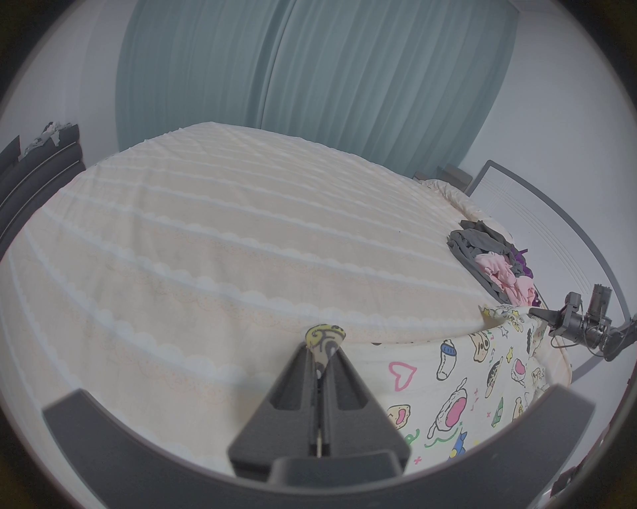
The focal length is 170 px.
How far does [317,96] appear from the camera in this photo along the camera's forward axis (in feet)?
3.032

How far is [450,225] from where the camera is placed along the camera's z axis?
1.899 ft

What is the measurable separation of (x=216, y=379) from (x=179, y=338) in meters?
0.049

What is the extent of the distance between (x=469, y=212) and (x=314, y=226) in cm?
95.8

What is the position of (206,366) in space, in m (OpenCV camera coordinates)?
(-0.091, 0.092, 0.111)

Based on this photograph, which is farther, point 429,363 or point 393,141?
point 393,141

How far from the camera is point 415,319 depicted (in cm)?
20.8

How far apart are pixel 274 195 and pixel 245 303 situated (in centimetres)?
23.3

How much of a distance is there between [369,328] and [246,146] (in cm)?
65.2

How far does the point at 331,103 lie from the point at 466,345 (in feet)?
4.636

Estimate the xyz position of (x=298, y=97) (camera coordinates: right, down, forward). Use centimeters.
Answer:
(-13.4, -107.2, 92.6)

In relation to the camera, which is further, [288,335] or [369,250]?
[369,250]

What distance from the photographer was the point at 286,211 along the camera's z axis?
29.8cm

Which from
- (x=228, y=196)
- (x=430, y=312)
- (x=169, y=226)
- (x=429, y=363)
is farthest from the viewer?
(x=228, y=196)

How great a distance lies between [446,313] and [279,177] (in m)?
0.445

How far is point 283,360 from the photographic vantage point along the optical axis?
136 millimetres

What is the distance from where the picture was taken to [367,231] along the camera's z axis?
33.2 centimetres

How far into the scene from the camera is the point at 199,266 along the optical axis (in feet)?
0.564

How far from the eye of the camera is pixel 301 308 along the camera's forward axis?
0.177m

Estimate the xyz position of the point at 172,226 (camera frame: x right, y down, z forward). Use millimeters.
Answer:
(-204, -39, 197)

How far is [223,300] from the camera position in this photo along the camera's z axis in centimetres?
15.6

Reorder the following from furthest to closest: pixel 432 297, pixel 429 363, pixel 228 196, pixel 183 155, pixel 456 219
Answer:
pixel 456 219 > pixel 183 155 > pixel 228 196 > pixel 432 297 > pixel 429 363

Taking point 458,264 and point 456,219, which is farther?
point 456,219
